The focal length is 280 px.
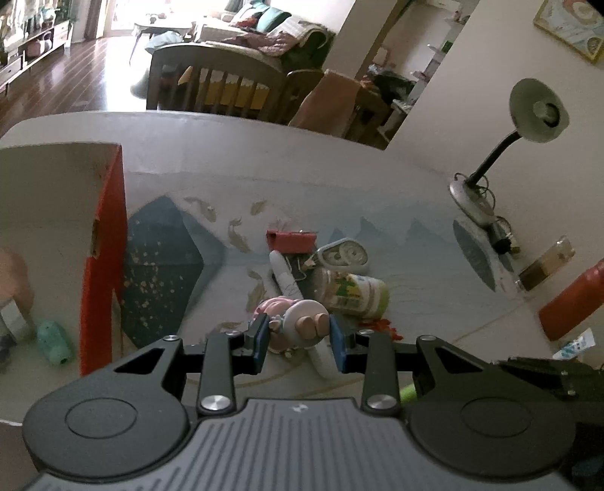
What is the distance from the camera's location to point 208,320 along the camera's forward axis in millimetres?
247

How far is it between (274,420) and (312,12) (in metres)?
2.819

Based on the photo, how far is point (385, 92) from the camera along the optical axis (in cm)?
301.1

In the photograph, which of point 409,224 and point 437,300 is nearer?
point 437,300

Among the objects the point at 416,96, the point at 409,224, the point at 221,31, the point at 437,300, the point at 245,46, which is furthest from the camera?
the point at 416,96

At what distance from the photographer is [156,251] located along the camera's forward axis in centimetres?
26.7

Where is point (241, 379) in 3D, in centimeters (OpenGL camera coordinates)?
(-5.1, -11.0, -22.5)

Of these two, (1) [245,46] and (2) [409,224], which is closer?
(2) [409,224]

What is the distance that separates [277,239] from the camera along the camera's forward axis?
31.1 centimetres

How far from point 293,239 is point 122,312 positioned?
0.644 feet

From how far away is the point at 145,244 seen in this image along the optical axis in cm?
26.6

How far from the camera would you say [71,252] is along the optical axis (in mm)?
218

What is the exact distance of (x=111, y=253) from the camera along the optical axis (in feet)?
0.600

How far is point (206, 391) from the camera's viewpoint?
2.54 inches

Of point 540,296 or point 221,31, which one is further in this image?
point 221,31

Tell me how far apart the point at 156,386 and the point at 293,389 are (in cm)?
19.8

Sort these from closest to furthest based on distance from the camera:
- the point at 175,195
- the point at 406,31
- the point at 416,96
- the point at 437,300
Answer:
the point at 175,195 → the point at 437,300 → the point at 416,96 → the point at 406,31

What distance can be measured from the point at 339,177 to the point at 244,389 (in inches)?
15.03

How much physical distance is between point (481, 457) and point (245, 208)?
0.347 meters

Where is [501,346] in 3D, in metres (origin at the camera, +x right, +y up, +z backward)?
(0.357, -0.166, -0.387)

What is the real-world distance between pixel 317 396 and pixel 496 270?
53.8 centimetres

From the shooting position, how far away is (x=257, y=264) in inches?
12.11

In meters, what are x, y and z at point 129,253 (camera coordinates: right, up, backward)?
(-0.174, -0.001, -0.252)
